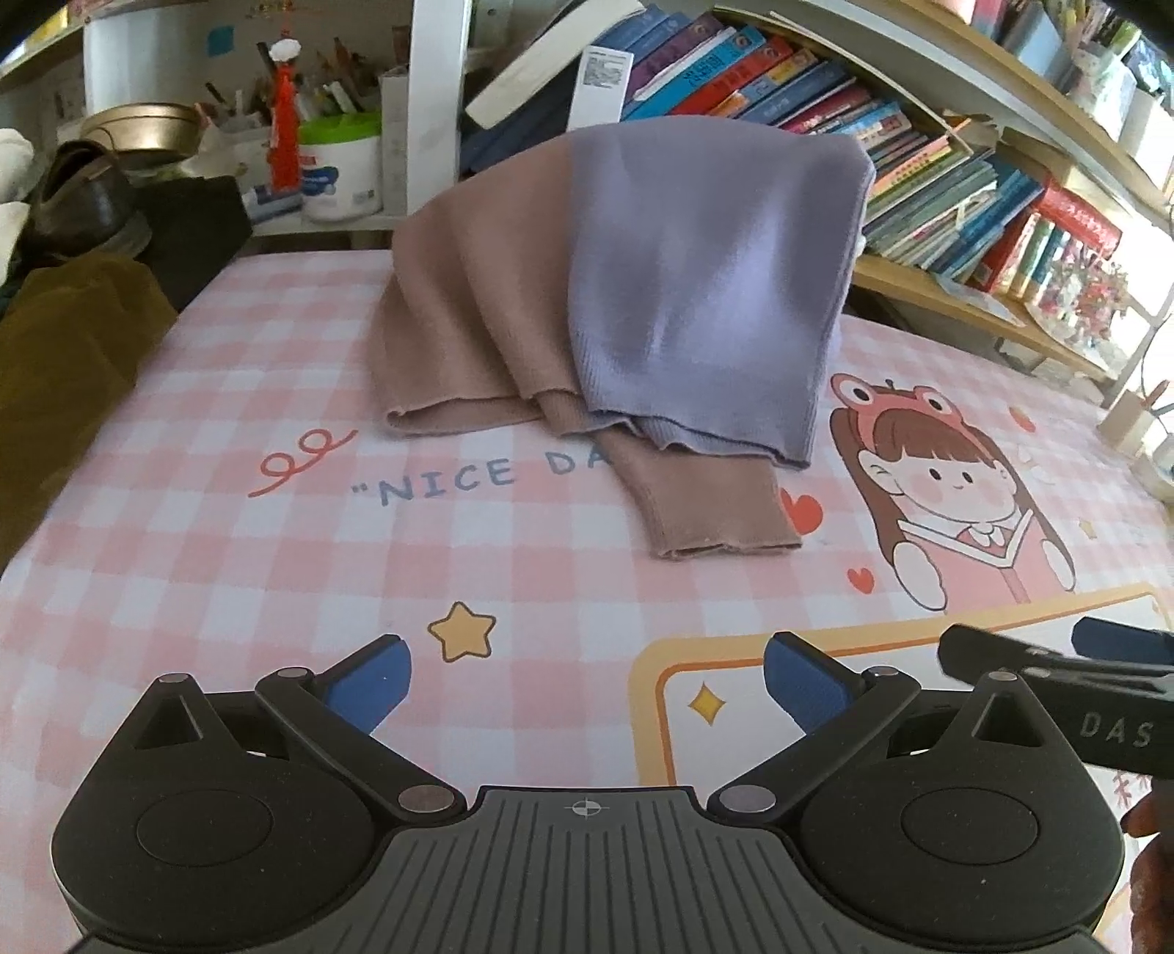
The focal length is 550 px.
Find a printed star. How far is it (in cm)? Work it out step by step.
Location: (462, 634)
Edges: (432, 635), (493, 627)
Apparent size = √((493 − 432)² + (635 − 627)²) = 62 px
Real size ≈ 2.3 cm
Distance from the camera = focal length × real size ÷ apparent size = 550 × 2.3 ÷ 62 = 20.4 cm
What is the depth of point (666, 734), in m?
0.185
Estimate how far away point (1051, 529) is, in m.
0.305
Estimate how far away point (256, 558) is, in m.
0.203
